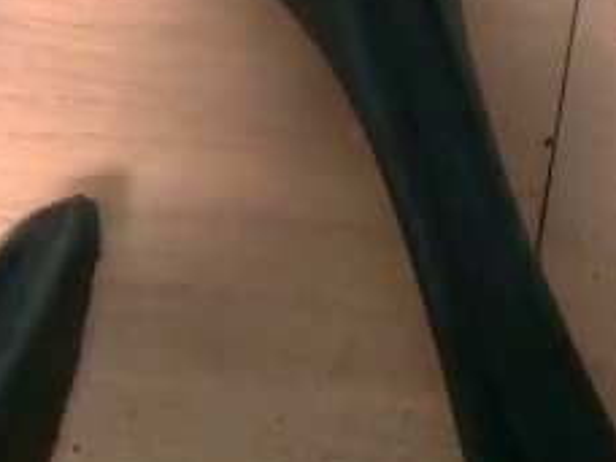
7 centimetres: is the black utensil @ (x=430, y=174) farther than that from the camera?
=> yes
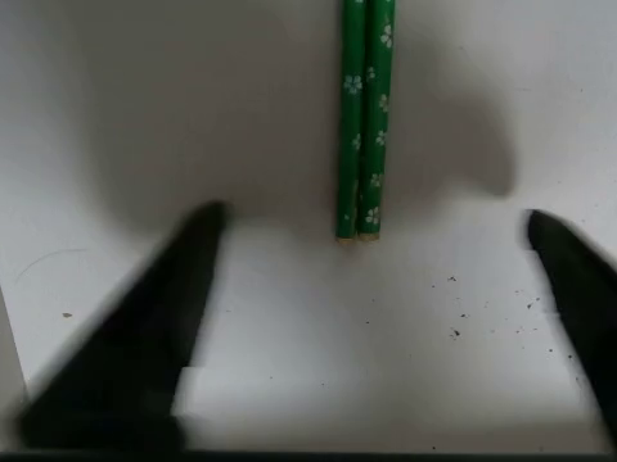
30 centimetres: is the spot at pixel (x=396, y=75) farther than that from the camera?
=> no
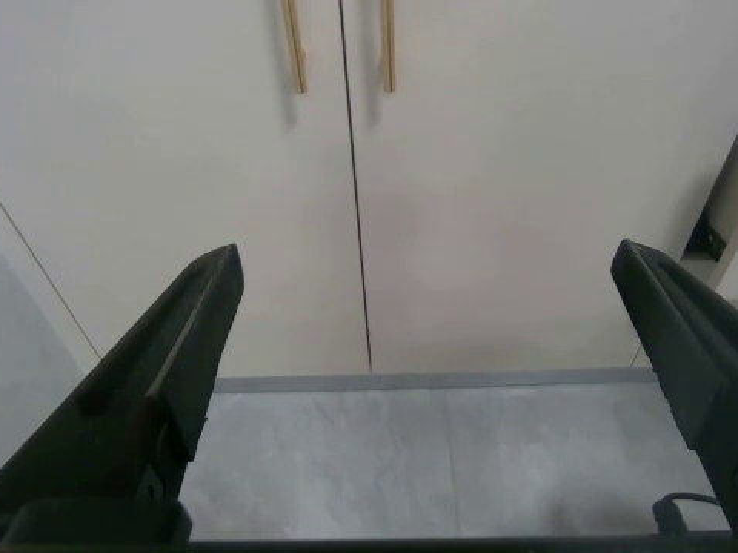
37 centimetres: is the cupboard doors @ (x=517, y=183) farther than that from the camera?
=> yes
